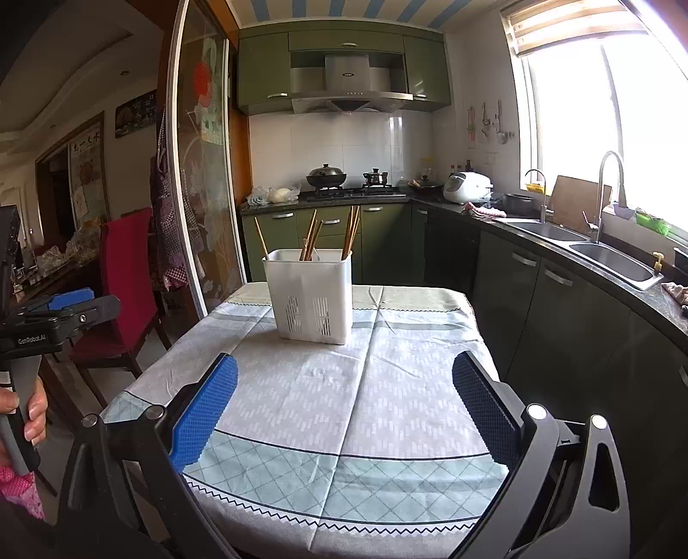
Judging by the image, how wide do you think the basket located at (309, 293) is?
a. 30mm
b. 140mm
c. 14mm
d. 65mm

b

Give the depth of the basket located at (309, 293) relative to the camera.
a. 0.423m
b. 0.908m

a

